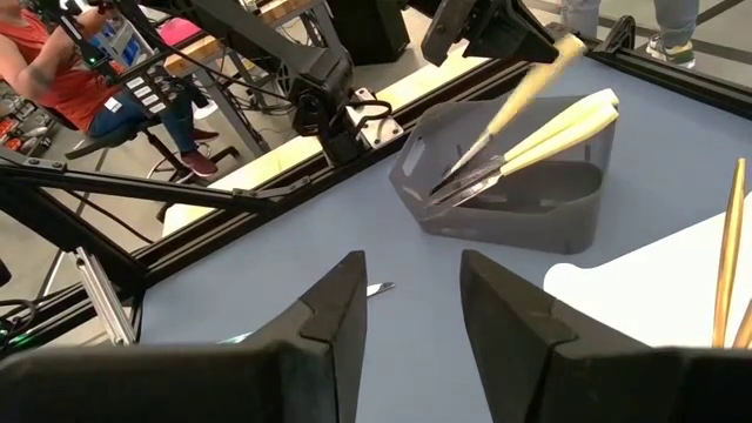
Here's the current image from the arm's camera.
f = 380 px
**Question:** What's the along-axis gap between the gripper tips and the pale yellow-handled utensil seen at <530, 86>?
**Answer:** 25.8 centimeters.

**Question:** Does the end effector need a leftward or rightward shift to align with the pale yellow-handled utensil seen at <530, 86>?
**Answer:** Right.

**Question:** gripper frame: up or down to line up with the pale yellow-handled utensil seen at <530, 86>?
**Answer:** Up.

